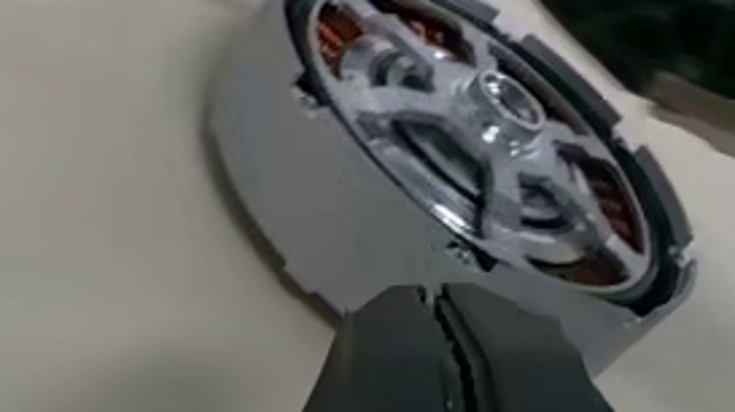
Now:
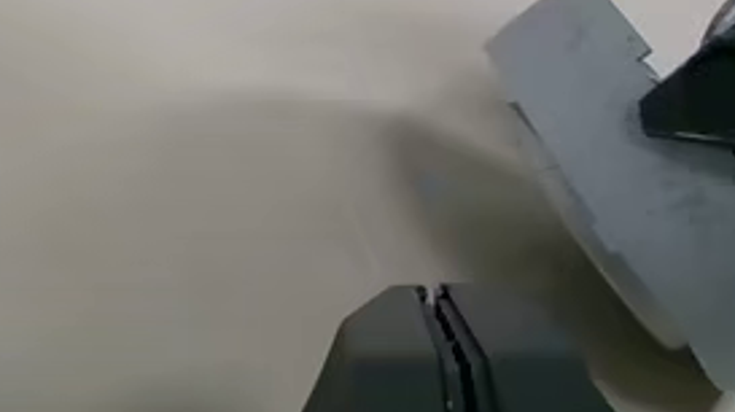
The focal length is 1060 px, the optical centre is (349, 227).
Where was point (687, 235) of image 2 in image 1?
moved
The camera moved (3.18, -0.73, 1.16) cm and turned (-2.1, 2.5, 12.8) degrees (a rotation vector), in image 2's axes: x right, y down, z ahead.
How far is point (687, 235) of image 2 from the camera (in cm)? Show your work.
Same point in image 1: it moved, so can't triangulate
Estimated depth ≈ 19.3 cm
